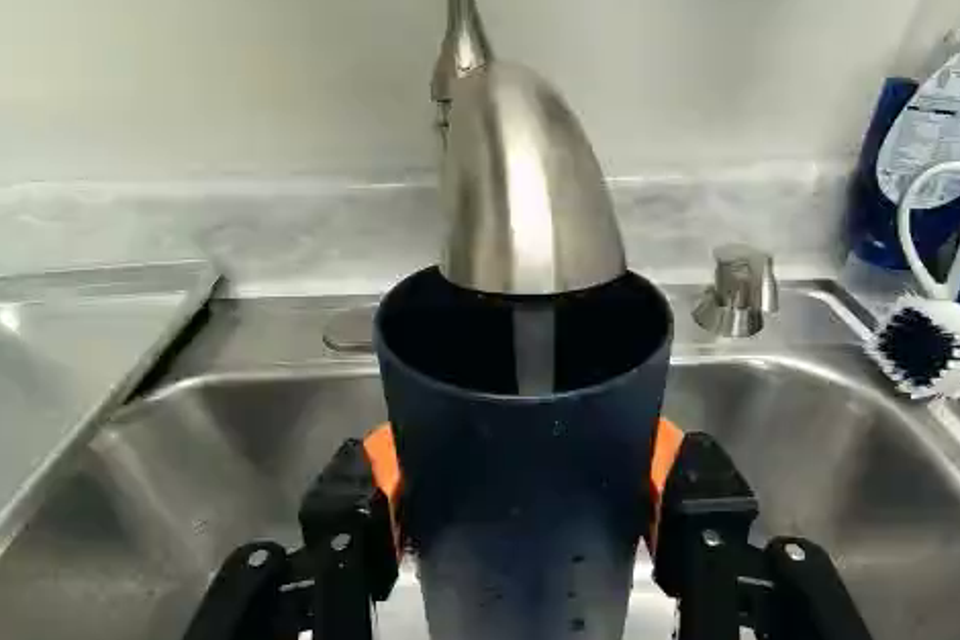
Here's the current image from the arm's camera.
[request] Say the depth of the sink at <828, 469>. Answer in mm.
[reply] 350 mm
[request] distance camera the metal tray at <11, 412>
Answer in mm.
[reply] 346 mm
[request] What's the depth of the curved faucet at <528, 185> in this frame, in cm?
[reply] 12.5 cm
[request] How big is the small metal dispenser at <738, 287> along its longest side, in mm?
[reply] 68 mm
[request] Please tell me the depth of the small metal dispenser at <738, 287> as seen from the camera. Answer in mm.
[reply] 360 mm
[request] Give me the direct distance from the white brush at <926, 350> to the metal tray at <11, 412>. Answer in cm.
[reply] 62.6 cm
